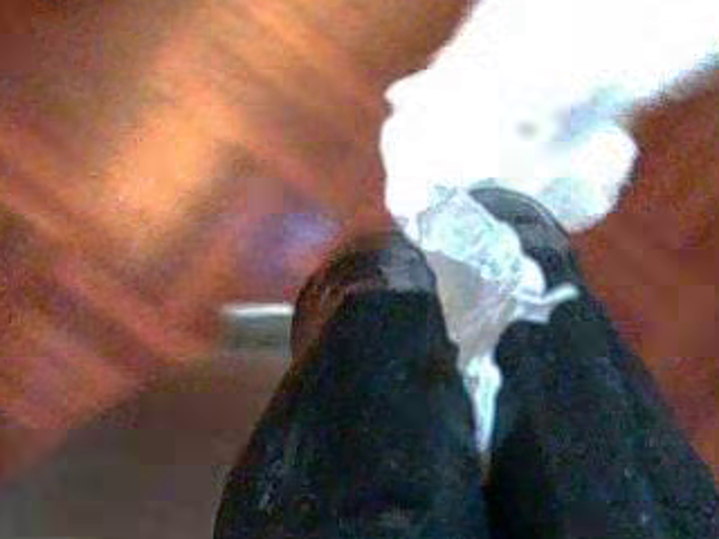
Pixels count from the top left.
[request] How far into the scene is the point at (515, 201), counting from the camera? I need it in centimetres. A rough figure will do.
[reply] roughly 8 centimetres
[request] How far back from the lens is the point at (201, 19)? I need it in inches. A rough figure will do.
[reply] roughly 25 inches
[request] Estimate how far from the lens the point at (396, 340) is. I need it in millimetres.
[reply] roughly 63 millimetres
